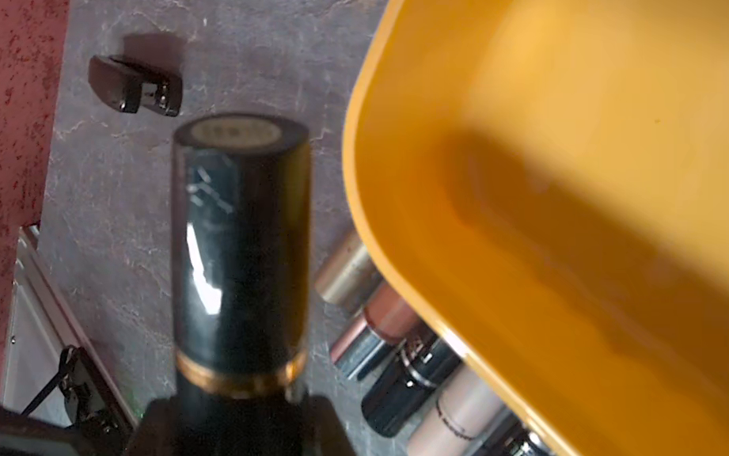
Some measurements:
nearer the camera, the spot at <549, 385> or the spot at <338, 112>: spot at <549, 385>
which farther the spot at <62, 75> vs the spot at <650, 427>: spot at <62, 75>
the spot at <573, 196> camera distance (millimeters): 218
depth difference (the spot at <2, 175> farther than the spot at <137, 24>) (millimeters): 167
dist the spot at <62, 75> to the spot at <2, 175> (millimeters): 165
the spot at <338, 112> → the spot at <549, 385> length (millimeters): 159
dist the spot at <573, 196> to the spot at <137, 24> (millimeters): 356
